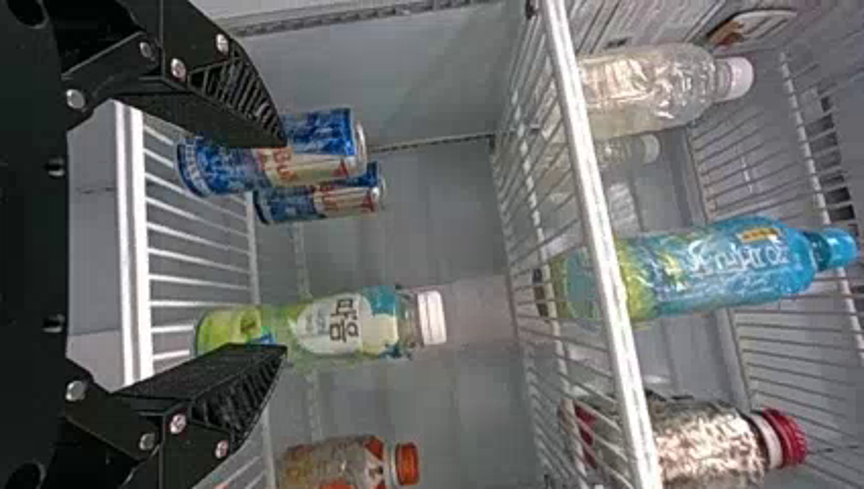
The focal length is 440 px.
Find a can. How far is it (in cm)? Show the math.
Position in the image: (351, 196)
Edge pixels: (259, 216), (384, 184)
Size in pixels = sqrt((384 - 259)^2 + (216 - 184)^2) = 129 px
True size ≈ 13.4 cm
Distance from the camera = focal length * true size / size in pixels = 440 * 13.4 / 129 = 45.7 cm
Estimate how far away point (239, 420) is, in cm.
14.4
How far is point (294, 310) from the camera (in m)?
0.322
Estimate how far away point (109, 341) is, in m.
0.596
